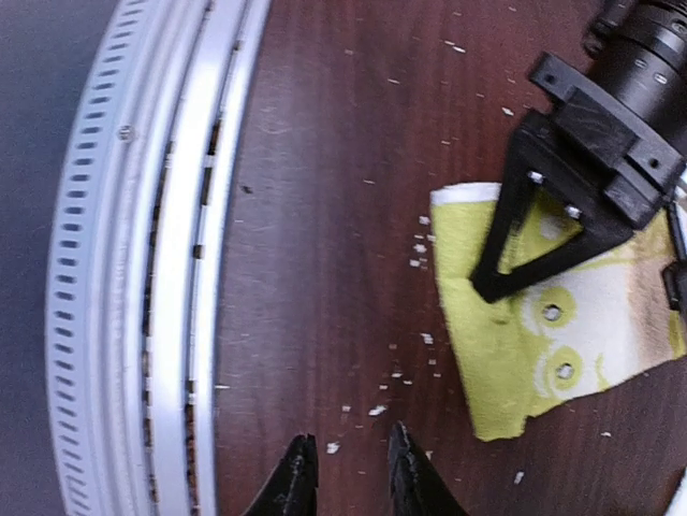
**Question:** Let me know whether the spot at pixel [348, 69] is farther from the camera than 40 cm.
**Answer:** No.

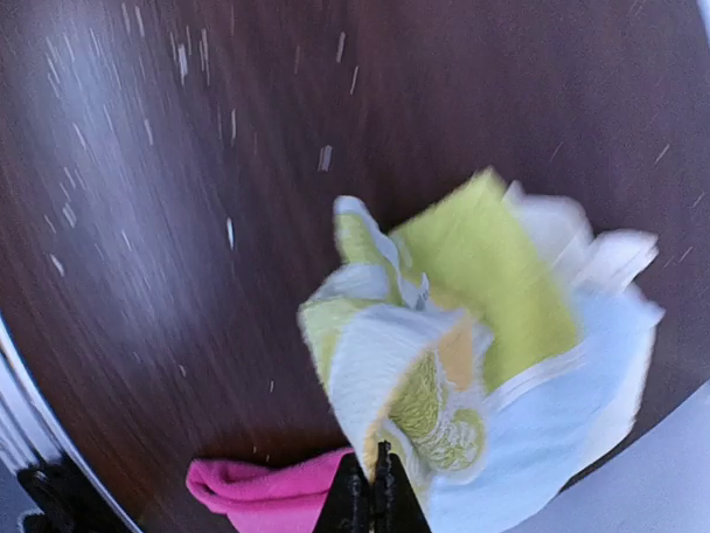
**Question:** Let me know whether the spot at pixel [662, 381] is farther from the camera than 60 cm.
**Answer:** No.

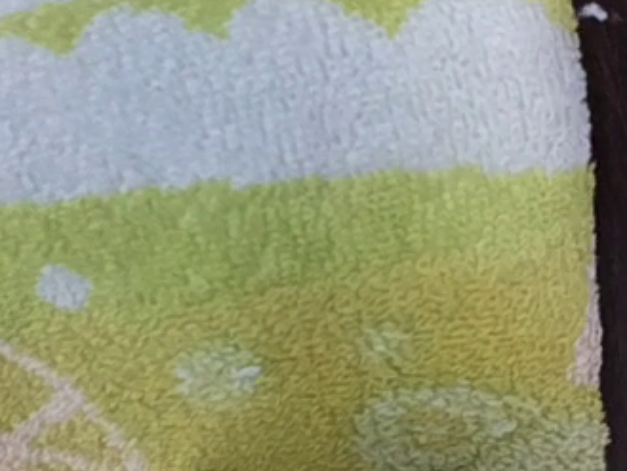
**Question:** Let me know whether the spot at pixel [117, 224] is farther from the camera than 6 cm.
**Answer:** Yes.

